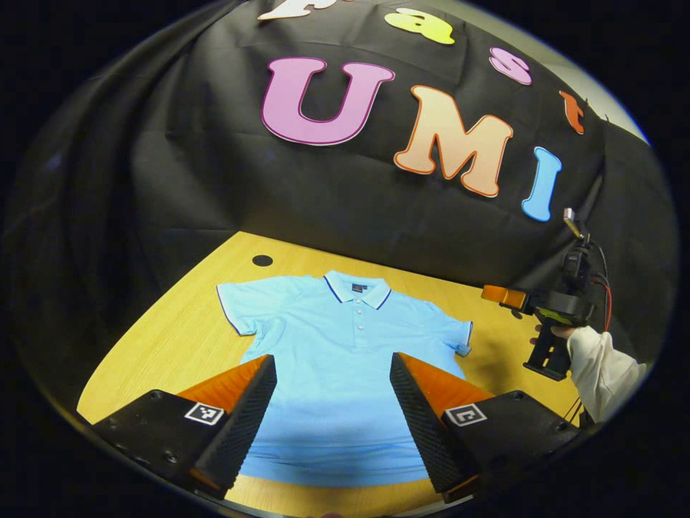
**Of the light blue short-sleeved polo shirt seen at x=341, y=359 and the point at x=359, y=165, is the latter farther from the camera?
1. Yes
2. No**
1

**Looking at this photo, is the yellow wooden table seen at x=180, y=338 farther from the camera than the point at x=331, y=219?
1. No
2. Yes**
1

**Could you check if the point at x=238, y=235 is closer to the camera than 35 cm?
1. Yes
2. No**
2

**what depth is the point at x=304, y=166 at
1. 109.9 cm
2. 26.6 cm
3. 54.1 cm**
3

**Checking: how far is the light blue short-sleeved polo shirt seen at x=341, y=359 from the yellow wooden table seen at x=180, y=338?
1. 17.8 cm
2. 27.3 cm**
2

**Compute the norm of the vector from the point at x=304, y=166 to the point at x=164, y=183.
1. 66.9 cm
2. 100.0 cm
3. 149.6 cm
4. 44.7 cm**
4

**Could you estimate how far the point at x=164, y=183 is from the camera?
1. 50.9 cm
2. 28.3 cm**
1

